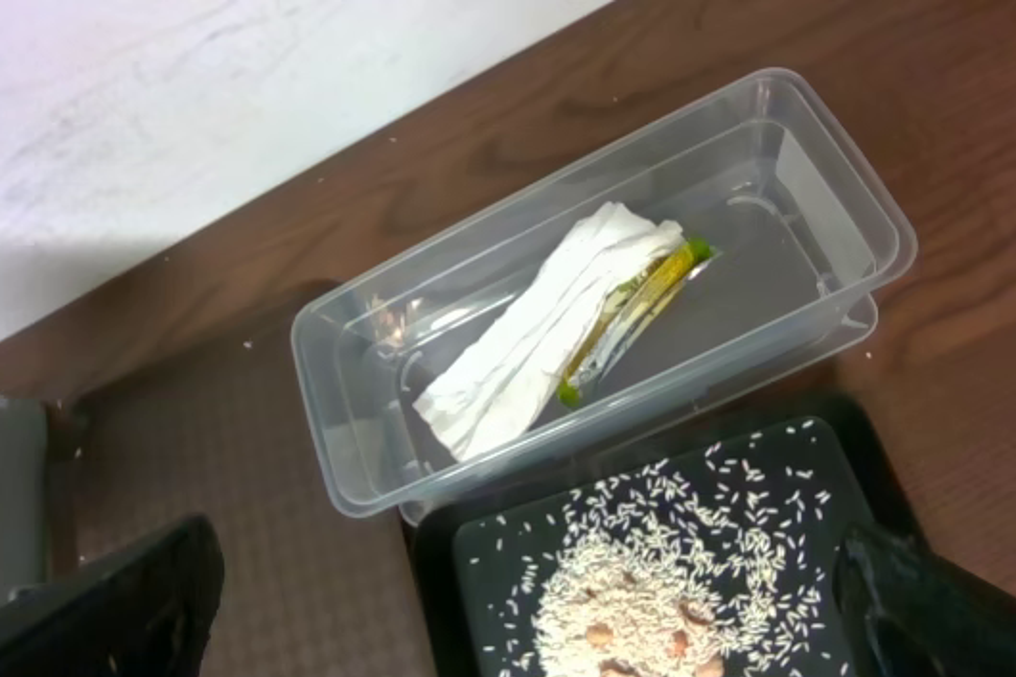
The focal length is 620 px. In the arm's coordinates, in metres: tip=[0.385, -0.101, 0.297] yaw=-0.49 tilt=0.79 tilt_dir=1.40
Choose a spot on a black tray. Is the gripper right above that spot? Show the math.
Black tray: pixel (834, 443)
Where the gripper would land: (675, 552)
Offset right in the picture ≈ 0.094 m
Offset up in the picture ≈ 0.060 m
Picture right, in the arm's axes = (cos(yaw), sin(yaw)) = (cos(-0.49), sin(-0.49)) = (0.882, -0.471)
Picture up, in the arm's axes = (-sin(yaw), cos(yaw)) = (0.471, 0.882)
Move = offset right × picture right + offset up × picture up = 0.094 × (0.882, -0.471) + 0.060 × (0.471, 0.882) = (0.111, 0.009) m
New position = tip + move = (0.385, -0.101) + (0.111, 0.009) = (0.496, -0.092) m
Distance to move = √(0.111² + 0.009²) = 0.111 m
Lined up (within 0.02 m)? 0.111 ≥ 0.02, so no
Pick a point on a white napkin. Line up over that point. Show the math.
White napkin: pixel (480, 403)
Where the gripper would land: (675, 552)
Offset right in the picture ≈ -0.117 m
Offset up in the picture ≈ 0.093 m
Picture right, in the arm's axes = (cos(yaw), sin(yaw)) = (cos(-0.49), sin(-0.49)) = (0.882, -0.471)
Picture up, in the arm's axes = (-sin(yaw), cos(yaw)) = (0.471, 0.882)
Move = offset right × picture right + offset up × picture up = -0.117 × (0.882, -0.471) + 0.093 × (0.471, 0.882) = (-0.059, 0.137) m
New position = tip + move = (0.385, -0.101) + (-0.059, 0.137) = (0.326, 0.036) m
Distance to move = √((-0.059)² + 0.137²) = 0.149 m
Lined up before moving (within 0.02 m)? 0.149 ≥ 0.02, so no
